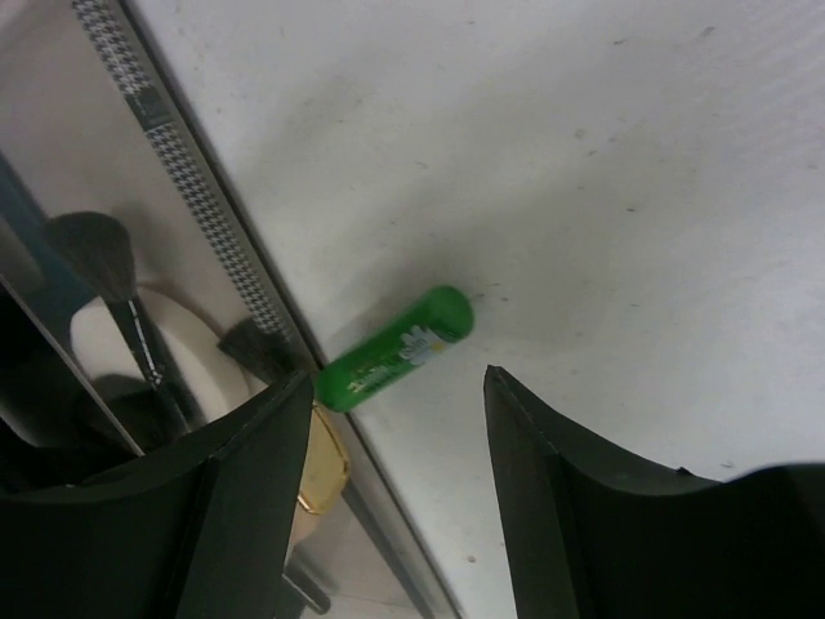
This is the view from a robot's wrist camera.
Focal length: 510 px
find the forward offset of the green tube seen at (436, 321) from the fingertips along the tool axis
15mm
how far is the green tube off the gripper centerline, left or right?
12mm right
